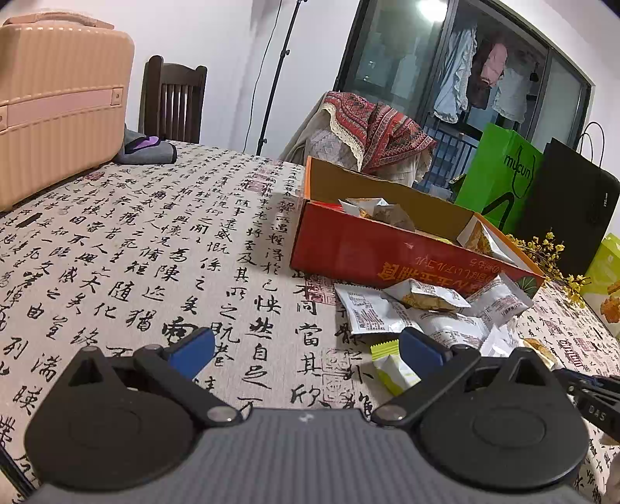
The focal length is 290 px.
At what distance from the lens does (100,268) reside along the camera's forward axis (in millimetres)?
203

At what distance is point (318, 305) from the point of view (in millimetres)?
246

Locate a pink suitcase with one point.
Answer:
(54, 105)

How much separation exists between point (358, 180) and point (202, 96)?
887mm

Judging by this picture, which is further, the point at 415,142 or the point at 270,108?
the point at 270,108

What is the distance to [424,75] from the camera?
1663 millimetres

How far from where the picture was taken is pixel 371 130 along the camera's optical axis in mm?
1077

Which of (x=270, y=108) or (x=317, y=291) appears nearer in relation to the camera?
(x=317, y=291)

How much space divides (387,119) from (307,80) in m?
0.807

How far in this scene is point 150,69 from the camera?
60.1 centimetres

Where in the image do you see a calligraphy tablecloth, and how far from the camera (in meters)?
[155, 252], 0.245 meters

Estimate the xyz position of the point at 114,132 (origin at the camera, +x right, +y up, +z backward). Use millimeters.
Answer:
(-323, 209, -370)

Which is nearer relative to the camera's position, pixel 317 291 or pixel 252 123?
pixel 317 291

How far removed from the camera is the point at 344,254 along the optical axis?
270 mm

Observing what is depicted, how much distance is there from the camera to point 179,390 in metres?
0.067

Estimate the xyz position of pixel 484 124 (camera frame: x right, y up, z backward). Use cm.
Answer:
(243.3, 184.2, -314.9)

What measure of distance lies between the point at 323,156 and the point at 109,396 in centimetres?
112.9

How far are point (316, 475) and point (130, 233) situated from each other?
0.287m

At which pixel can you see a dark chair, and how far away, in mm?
(173, 101), 797 mm

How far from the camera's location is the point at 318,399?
0.165 m
